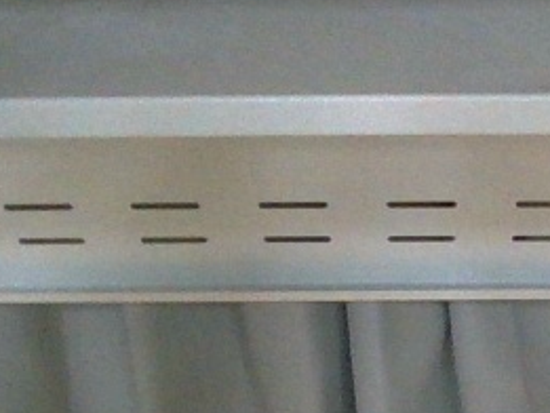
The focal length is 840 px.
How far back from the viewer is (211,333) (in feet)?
2.470

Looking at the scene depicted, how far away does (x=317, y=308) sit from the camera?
0.669m

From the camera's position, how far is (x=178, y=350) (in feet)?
2.432

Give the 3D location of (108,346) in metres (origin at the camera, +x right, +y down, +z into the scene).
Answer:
(-0.150, 0.129, 0.782)

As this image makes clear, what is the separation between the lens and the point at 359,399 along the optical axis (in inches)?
27.06

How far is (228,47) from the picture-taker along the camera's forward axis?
49.2 cm

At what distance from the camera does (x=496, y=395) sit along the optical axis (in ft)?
2.315

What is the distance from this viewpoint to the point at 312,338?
742 millimetres

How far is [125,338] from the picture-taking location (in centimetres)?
77.1

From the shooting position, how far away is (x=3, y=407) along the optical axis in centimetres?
73.6
